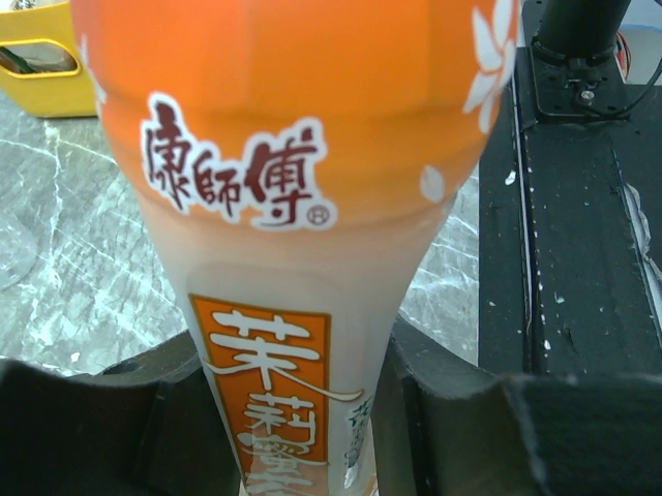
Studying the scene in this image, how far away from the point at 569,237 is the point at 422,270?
101mm

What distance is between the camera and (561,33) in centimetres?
34.6

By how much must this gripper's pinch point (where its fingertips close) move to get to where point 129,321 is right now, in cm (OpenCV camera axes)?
(-13.2, 3.1, 12.8)

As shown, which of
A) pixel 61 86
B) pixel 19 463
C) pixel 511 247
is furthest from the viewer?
pixel 61 86

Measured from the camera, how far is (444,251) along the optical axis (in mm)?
278

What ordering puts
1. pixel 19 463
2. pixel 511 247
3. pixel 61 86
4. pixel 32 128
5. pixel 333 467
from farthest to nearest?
pixel 32 128
pixel 61 86
pixel 511 247
pixel 333 467
pixel 19 463

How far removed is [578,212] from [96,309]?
13.64 inches

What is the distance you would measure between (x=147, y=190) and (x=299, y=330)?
1.19 inches

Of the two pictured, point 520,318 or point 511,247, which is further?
point 511,247

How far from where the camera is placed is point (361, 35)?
0.039 m

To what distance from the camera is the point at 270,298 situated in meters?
0.060

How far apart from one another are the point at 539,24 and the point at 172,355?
47.3 centimetres

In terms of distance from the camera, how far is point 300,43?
38 mm

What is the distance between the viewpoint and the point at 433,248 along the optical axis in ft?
0.918

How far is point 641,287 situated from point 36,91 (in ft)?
1.739

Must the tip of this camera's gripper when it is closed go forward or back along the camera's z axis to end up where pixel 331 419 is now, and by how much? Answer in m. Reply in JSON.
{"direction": "back", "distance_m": 0.066}

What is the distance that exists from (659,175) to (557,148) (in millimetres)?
69

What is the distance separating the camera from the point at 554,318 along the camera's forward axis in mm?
240

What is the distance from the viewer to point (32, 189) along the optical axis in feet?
1.224

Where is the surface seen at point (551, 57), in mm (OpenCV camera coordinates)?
(199, -173, 359)

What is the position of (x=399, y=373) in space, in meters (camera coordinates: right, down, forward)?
(0.014, 0.024, 0.079)

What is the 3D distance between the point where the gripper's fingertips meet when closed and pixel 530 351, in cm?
15.8

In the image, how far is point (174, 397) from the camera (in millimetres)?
66

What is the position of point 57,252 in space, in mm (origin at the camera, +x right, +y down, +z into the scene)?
(-219, 2, 323)

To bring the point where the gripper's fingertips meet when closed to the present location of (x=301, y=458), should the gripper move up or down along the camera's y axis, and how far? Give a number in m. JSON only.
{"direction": "down", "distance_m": 0.032}

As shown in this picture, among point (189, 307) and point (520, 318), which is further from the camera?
point (520, 318)

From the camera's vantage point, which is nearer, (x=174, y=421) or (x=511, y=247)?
(x=174, y=421)
